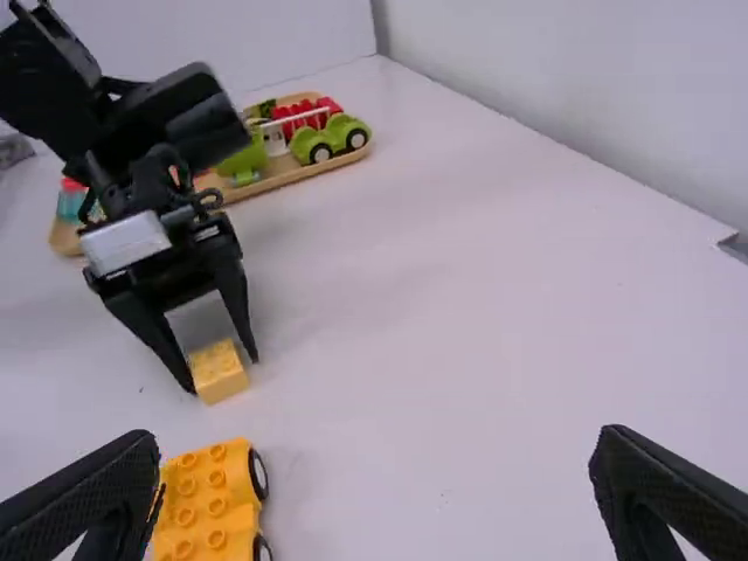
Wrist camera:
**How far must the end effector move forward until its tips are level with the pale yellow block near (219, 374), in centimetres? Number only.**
17.9

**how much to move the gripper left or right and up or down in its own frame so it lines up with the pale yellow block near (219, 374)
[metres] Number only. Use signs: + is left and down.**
(0.106, 0.114)

